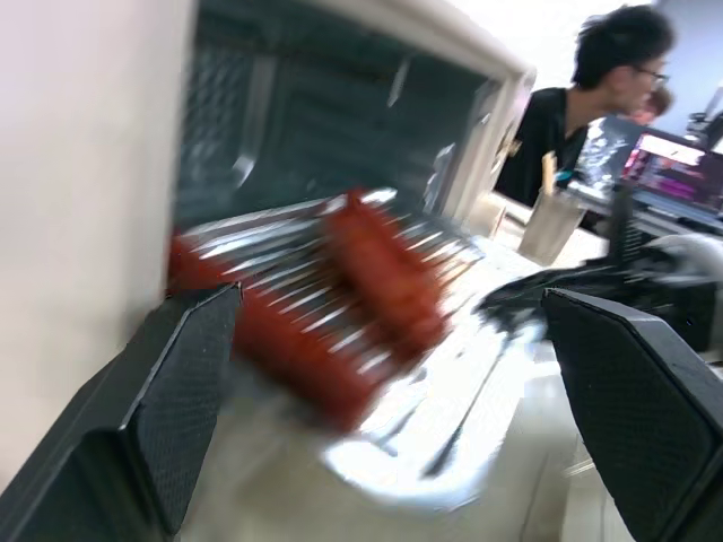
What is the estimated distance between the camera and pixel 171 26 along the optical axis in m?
0.09

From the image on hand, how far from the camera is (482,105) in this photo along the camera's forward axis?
0.34 meters

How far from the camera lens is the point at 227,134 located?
34.8 centimetres

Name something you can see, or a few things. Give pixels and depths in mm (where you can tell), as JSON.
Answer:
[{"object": "sausages", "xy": [384, 272]}, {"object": "person", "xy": [576, 102], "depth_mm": 1066}]

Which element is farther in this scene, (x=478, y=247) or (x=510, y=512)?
(x=478, y=247)

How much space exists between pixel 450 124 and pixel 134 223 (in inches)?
11.99

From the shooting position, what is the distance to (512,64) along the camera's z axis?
316 mm

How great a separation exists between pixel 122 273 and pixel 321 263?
0.555ft

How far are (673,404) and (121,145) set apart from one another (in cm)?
11.0

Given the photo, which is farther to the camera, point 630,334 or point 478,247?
point 478,247

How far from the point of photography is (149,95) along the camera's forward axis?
0.09 metres

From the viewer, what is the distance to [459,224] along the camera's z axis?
0.38 meters

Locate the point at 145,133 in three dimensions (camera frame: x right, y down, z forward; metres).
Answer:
(-0.046, -0.029, 0.093)

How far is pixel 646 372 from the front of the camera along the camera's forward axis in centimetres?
6.9

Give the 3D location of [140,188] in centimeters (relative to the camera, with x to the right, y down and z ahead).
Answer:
(-4.8, -1.9, 9.7)

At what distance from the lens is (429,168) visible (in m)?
0.38

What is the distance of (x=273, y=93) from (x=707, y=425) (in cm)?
35.8

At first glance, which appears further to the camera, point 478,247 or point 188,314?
point 478,247
